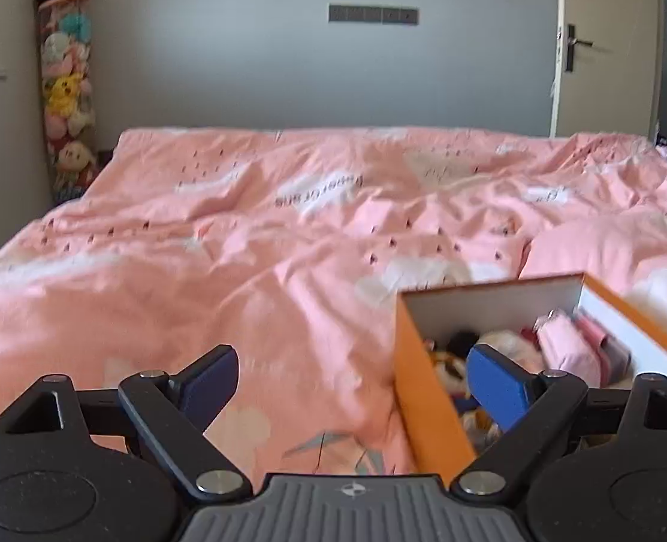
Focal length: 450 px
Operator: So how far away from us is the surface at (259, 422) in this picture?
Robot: 0.37 m
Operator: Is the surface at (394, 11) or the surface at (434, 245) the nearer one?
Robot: the surface at (434, 245)
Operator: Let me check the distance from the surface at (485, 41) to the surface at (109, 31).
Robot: 1.83 m
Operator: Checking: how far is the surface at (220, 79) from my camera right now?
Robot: 1.91 m
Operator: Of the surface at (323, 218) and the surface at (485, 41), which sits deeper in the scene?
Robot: the surface at (485, 41)
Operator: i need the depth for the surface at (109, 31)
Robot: 1.74 m
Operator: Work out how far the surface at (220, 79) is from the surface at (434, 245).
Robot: 1.66 m
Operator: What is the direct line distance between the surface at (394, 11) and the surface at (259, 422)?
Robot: 2.00 m
